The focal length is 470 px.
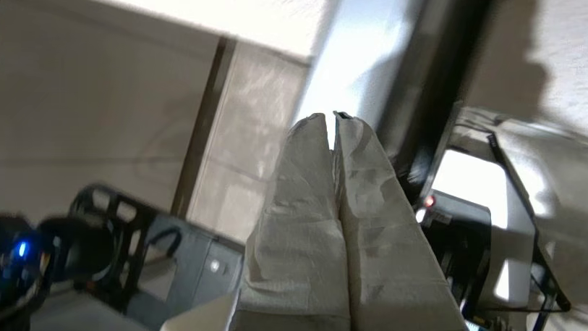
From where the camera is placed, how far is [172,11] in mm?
536

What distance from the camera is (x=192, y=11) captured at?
0.526 meters

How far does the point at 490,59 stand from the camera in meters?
0.406

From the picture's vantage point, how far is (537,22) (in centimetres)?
38.9

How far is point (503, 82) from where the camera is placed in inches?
15.95

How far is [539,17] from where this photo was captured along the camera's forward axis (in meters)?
0.388

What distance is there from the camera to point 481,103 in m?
0.412

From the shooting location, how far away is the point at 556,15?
1.257 ft
